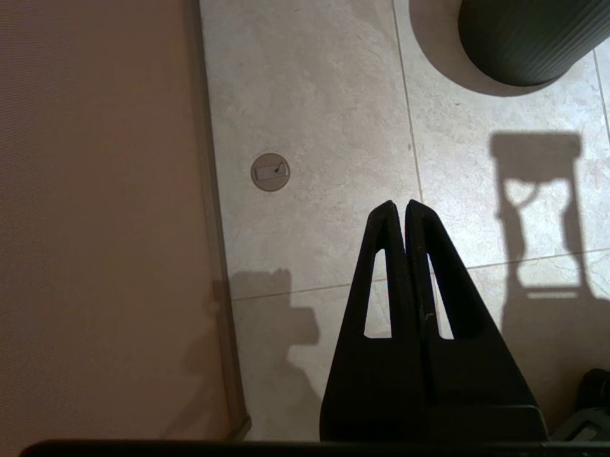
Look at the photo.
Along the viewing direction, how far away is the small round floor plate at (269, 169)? 63.0cm
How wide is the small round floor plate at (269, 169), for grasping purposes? 5.7cm
